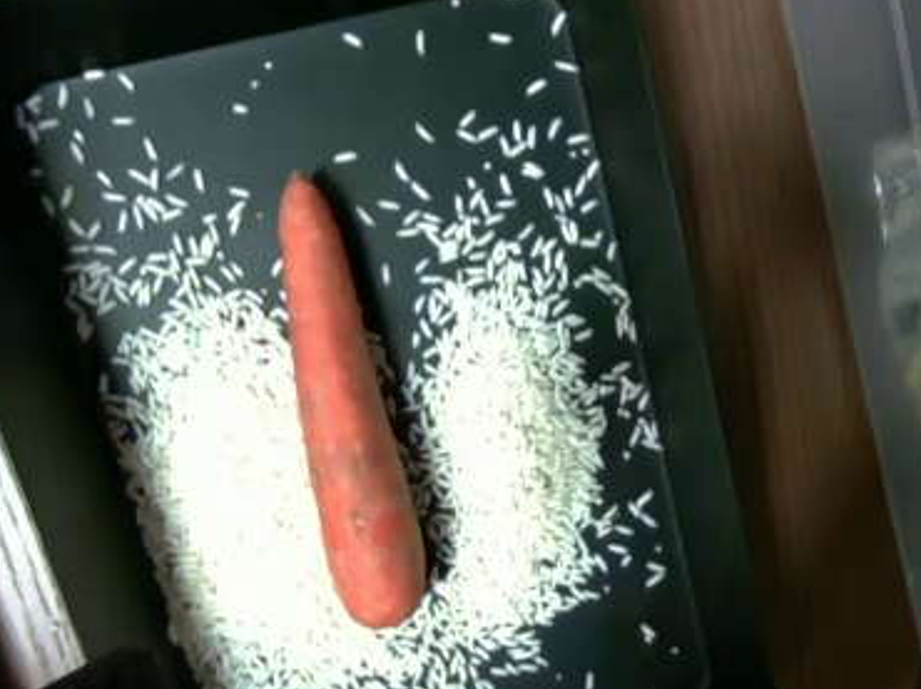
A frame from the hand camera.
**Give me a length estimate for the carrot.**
Measured along its longest side, the carrot is about 0.136 m.

